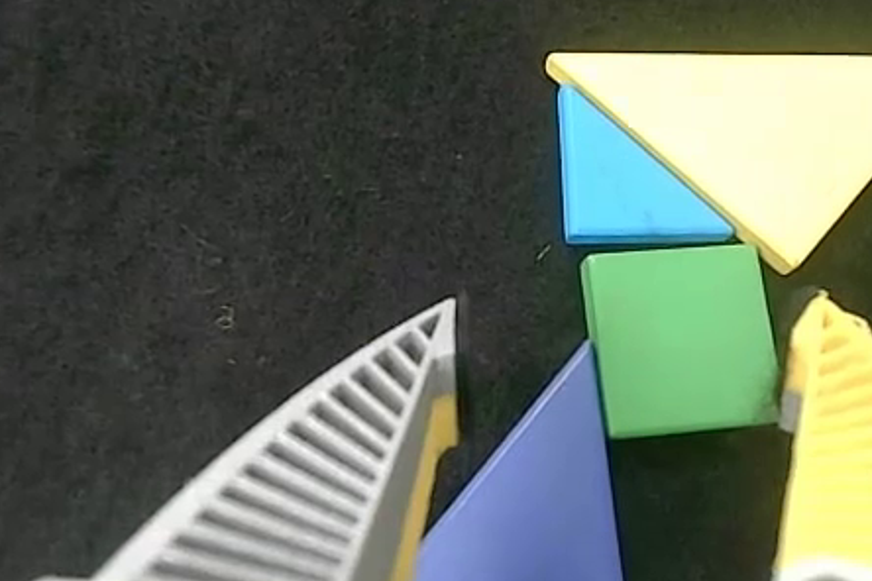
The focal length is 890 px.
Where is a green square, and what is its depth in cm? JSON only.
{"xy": [680, 340], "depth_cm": 17.3}
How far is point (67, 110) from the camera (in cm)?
18.6
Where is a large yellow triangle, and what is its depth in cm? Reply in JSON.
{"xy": [770, 130], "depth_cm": 19.2}
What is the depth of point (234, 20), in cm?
19.8
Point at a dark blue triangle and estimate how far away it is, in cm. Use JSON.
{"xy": [525, 525], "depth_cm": 15.8}
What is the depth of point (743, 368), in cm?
17.3
